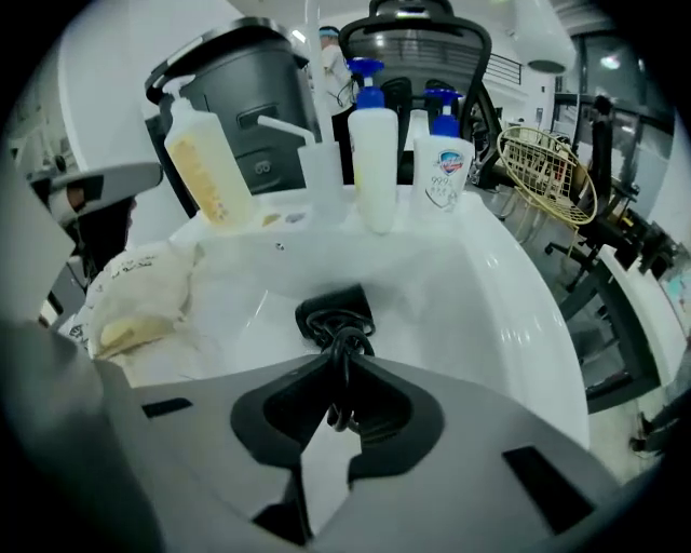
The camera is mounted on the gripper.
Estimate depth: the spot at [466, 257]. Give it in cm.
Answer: 17.4 centimetres
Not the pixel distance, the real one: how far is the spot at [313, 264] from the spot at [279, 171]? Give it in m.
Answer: 0.387 metres
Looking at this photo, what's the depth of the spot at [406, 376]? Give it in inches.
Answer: 2.8 inches
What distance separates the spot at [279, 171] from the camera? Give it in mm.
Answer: 445 millimetres
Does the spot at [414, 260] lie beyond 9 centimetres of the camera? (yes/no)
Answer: Yes
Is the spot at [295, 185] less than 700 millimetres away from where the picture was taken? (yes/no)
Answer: Yes
